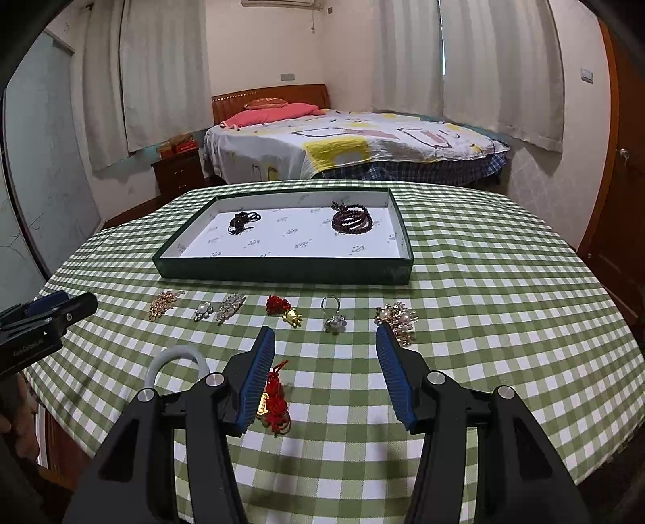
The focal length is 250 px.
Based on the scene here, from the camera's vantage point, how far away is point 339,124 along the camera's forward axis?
1.05 metres

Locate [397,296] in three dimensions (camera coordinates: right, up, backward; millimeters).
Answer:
(75, -28, -249)

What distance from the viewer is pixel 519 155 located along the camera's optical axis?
3.647ft

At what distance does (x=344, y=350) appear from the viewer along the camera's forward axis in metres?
0.20

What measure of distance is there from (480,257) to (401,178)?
0.62m

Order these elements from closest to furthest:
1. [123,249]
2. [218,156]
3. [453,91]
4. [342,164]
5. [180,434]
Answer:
1. [180,434]
2. [123,249]
3. [342,164]
4. [453,91]
5. [218,156]

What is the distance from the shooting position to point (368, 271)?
0.25 m

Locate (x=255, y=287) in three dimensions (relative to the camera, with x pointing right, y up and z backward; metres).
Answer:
(-0.079, -0.020, -0.275)

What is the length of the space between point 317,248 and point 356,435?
23.6 centimetres

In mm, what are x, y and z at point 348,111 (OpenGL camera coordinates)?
(257, 1767, -2349)

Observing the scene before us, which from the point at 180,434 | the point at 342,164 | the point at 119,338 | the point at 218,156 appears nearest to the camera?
the point at 180,434

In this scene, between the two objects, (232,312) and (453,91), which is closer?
(232,312)

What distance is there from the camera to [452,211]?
1.341 feet

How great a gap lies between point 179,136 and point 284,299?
2.39m

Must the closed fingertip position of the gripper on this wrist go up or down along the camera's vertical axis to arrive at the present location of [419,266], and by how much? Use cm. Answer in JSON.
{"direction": "up", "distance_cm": 4.1}

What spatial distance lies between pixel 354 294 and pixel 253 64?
291.5cm

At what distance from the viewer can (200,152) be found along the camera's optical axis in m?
2.05

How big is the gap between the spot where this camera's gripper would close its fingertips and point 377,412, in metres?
0.08

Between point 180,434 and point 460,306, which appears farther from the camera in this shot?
point 460,306

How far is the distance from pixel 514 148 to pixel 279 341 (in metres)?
1.80

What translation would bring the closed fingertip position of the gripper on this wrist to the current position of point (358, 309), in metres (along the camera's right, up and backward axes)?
(0.032, -0.002, -0.111)

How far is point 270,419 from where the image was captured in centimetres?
15.0

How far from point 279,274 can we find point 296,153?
0.50 meters

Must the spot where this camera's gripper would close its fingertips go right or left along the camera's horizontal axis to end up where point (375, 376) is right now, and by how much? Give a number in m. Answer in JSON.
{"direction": "right", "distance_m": 0.038}

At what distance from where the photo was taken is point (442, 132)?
1.08 m

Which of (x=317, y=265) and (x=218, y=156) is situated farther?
(x=218, y=156)

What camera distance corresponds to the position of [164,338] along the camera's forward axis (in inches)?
8.51
